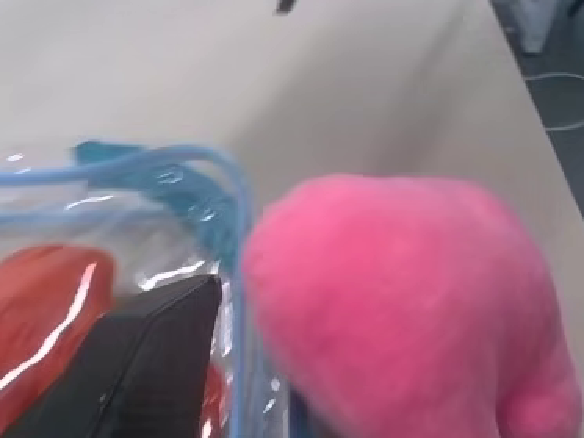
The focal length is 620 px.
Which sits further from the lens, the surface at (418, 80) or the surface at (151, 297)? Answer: surface at (418, 80)
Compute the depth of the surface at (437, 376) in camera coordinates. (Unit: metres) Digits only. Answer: 0.116
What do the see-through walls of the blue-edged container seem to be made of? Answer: Clear plastic
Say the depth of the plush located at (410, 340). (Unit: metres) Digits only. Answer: 0.116
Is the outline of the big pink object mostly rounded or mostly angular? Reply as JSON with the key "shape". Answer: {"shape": "rounded"}
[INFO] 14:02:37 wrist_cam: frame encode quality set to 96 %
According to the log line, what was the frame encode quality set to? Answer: The frame encode quality was set to 96 %.
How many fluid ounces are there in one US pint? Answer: 16 fluid ounces
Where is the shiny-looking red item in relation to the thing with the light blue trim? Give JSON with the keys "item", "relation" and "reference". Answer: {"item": "red item", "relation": "in", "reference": "container with light blue trim"}
